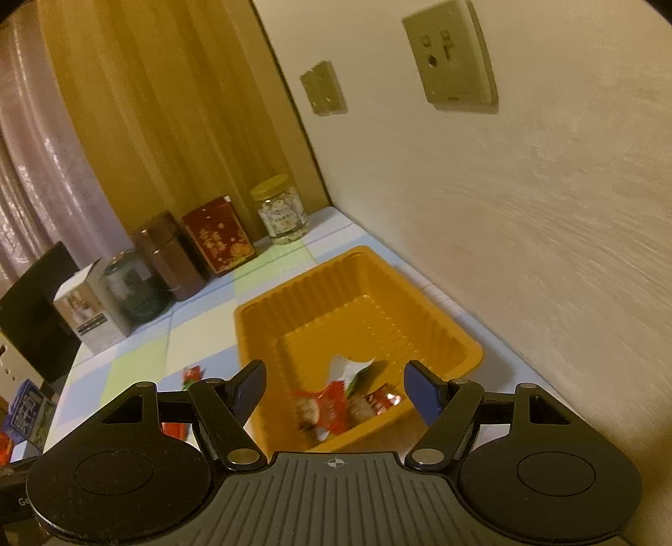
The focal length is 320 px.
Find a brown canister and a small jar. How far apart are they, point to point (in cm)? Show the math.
Brown canister: pixel (157, 241), depth ≈ 60.1 cm
Small jar: pixel (281, 211), depth ≈ 65.8 cm
Gap across the image ≈ 27.6 cm
Depth gap = 65.8 − 60.1 = 5.7 cm
Distance = √(gap across the image² + depth gap²) = √(27.6² + 5.7²) = 28.2 cm
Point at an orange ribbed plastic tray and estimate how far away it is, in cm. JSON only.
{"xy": [353, 305], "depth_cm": 45.5}
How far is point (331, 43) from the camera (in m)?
0.33
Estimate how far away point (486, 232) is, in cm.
26.6
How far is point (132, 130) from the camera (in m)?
0.54
